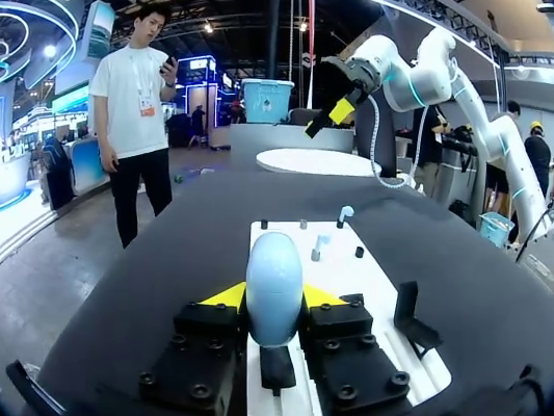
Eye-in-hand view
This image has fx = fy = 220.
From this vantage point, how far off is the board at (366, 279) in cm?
22.1 centimetres

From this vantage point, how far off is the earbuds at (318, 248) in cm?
25.3 centimetres

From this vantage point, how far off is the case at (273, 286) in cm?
8.1 centimetres

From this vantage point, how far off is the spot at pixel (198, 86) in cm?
474.2 centimetres

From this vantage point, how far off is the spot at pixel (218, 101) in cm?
499.0 centimetres

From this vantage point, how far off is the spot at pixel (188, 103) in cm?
482.7 centimetres

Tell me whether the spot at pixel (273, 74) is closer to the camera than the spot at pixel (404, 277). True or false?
false

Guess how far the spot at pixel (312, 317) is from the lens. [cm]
7.7 centimetres

